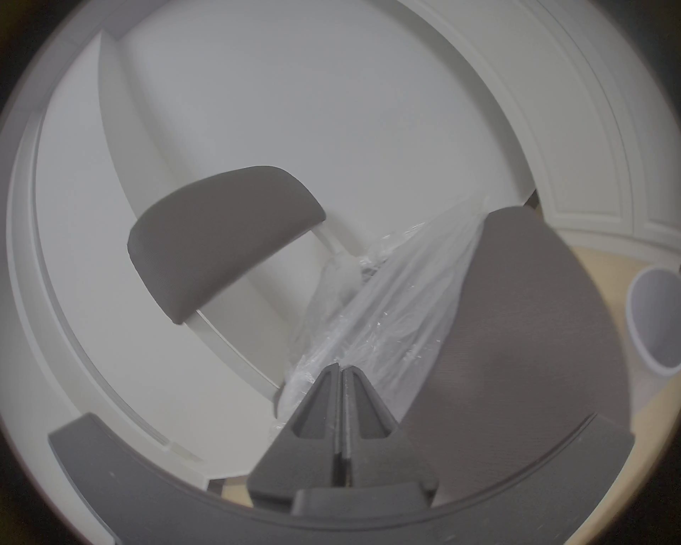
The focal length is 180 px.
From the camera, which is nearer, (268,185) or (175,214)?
(175,214)

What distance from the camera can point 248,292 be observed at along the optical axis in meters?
0.524

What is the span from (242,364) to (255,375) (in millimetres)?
26

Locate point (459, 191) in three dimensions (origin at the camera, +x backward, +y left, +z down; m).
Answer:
(-0.610, -0.473, -0.326)

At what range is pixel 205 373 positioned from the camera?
0.328m

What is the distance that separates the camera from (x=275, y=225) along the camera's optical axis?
331 mm

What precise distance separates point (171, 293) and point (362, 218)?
20.85 inches

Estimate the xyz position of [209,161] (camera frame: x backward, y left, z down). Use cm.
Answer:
(-45.6, 41.9, -36.0)

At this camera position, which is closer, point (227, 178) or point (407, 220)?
point (227, 178)

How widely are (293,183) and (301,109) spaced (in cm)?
33.0

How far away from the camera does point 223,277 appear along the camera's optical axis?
24.8 centimetres

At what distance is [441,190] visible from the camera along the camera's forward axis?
60.0 cm

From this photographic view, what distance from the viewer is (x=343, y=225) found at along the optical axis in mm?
573

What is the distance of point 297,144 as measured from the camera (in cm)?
49.6

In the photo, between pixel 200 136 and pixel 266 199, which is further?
pixel 200 136

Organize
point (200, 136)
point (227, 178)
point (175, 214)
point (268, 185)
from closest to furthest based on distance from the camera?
point (175, 214), point (227, 178), point (268, 185), point (200, 136)

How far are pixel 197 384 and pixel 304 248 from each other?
0.472 m

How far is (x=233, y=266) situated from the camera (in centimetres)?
26.0

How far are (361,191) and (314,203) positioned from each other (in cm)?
21.6

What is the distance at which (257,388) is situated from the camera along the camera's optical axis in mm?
235

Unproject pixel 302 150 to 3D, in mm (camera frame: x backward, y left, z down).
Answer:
(-502, 119, -384)

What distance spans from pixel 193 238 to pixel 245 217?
0.097 m

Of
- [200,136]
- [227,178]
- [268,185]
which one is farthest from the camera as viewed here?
[200,136]
